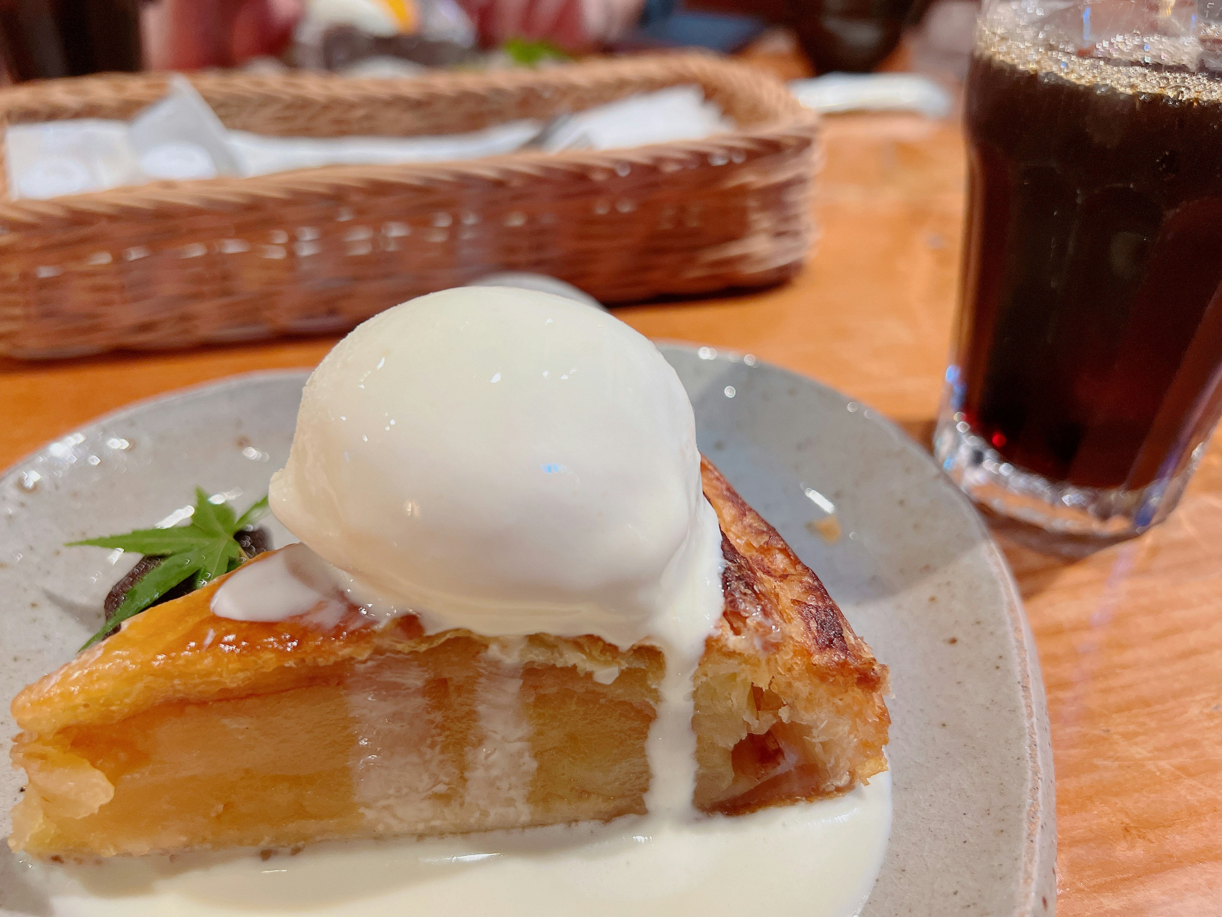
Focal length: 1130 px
What would the layered puff pastry measure tip to tip?
Answer: 12.2 centimeters
Farther one, the green maple leaf garnish or the scoop of vanilla ice cream?
Answer: the green maple leaf garnish
Tell me how far into the scene the layered puff pastry sits, measured from the camera.
Answer: 16.3 centimeters
Measure the width of the scoop of vanilla ice cream from the image.
Answer: 5.6 centimeters
